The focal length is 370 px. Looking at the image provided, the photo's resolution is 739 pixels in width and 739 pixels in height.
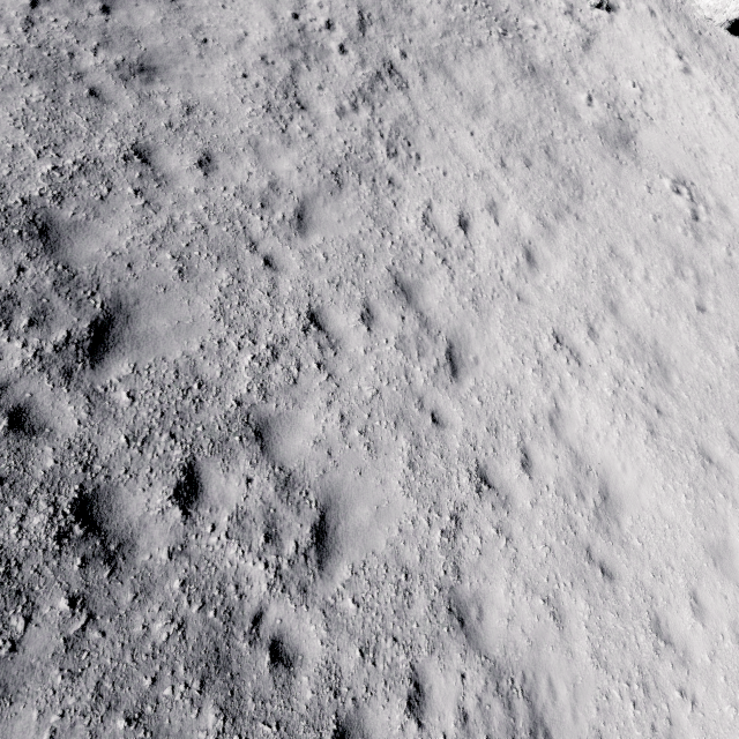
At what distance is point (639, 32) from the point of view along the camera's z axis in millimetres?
17938

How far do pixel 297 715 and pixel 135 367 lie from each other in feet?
15.7

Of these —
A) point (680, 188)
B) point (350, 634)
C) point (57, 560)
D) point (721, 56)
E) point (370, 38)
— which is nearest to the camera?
point (57, 560)

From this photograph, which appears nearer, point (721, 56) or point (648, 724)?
point (648, 724)

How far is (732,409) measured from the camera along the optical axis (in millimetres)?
9219

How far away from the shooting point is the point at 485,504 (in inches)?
253

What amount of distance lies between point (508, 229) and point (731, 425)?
7258 mm

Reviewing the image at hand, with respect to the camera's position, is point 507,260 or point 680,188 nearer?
point 507,260

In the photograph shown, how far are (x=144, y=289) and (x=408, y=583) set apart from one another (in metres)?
5.87

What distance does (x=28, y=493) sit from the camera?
13.4 feet

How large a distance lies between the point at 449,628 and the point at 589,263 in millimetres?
9489

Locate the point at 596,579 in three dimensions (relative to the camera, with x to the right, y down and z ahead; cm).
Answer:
(406, 375, 661)

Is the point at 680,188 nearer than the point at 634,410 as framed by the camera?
No

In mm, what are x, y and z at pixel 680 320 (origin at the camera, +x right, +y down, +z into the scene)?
(8521, -1344, 10117)

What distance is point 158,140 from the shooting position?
6.62 metres

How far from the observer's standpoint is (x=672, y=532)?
746cm

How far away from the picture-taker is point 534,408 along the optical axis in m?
7.67

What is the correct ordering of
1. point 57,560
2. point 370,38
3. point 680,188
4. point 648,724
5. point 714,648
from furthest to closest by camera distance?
point 680,188 → point 370,38 → point 714,648 → point 648,724 → point 57,560

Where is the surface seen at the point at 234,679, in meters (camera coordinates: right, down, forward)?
(-1.55, 3.56, 4.25)

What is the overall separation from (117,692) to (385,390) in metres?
4.94

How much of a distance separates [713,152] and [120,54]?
66.5 ft

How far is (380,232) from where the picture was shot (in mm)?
8047

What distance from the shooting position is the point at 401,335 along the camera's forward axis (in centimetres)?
717
